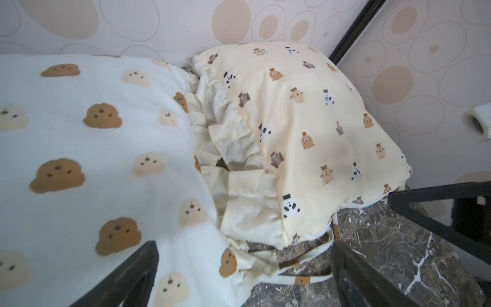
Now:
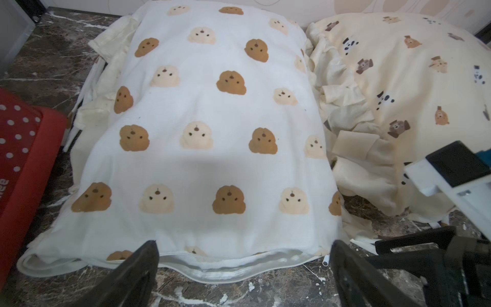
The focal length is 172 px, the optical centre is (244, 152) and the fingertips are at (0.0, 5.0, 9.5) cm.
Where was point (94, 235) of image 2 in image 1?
out of view
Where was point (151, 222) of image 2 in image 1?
out of view
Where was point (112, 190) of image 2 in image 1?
out of view
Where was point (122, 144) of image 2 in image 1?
out of view
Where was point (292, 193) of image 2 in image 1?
[170, 279]
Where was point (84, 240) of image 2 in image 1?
out of view
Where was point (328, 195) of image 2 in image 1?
[215, 259]
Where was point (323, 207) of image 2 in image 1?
[212, 273]
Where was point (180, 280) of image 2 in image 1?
out of view
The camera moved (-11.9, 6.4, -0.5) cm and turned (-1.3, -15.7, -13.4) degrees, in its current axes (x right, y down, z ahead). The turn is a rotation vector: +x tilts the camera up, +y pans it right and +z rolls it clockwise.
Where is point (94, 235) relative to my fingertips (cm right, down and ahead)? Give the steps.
In image 1: out of view, so can't triangulate
Depth by eye ≈ 19.3 cm
Right of the camera ≈ -16.8 cm
Down from the camera ≈ 8.7 cm
Offset = (right, down, depth) - fingertips = (-16.8, 8.7, 19.3) - (0.0, 5.0, 9.5) = (-16.8, 3.7, 9.8) cm
If I closed now, would that point be between the fingertips? no
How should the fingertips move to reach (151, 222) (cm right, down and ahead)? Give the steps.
In image 1: out of view, so can't triangulate
Depth by eye ≈ 20.2 cm
Right of the camera ≈ -10.9 cm
Down from the camera ≈ 7.7 cm
Offset = (right, down, depth) - fingertips = (-10.9, 7.7, 20.2) - (0.0, 5.0, 9.5) = (-10.9, 2.7, 10.7) cm
If I closed now, would that point be between the fingertips? no
